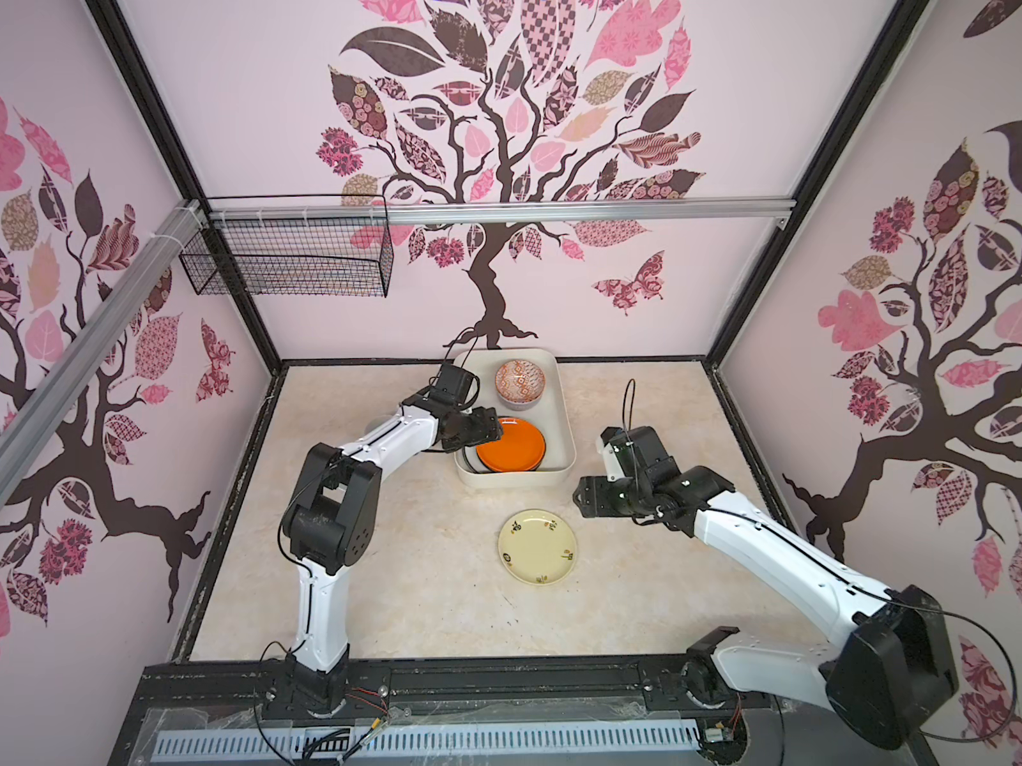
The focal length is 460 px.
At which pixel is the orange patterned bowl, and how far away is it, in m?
(520, 384), 1.128 m
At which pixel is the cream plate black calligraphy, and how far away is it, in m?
(536, 545), 0.904 m
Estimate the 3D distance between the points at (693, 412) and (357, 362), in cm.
87.2
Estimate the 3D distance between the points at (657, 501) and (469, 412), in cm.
40.7
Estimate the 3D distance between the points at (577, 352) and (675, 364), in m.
0.258
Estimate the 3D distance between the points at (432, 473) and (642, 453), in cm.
50.9
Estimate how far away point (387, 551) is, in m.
0.912
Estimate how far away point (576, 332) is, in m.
1.230
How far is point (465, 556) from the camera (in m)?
0.907
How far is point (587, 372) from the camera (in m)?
1.219
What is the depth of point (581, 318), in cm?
120.6
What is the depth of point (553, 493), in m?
0.994
